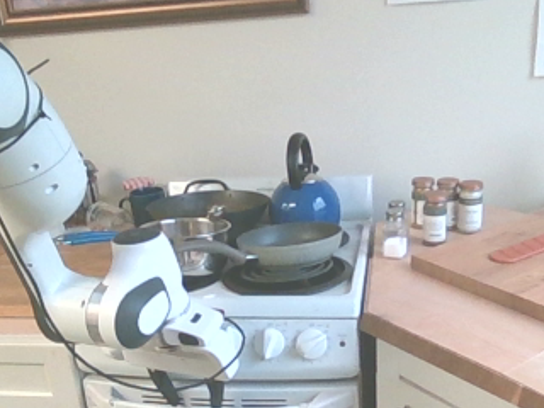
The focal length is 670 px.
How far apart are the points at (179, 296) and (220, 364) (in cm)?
12.0
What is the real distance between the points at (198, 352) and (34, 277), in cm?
27.1
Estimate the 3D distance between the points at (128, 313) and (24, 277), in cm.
14.3
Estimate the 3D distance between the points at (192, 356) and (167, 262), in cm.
16.4
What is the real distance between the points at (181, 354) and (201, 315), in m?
0.08
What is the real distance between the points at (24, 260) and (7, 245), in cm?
2.9
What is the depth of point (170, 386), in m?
1.13
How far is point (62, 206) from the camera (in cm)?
73.7
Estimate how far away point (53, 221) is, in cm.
75.1
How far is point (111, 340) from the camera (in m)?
0.89
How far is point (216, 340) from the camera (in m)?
1.00
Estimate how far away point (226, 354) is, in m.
1.01
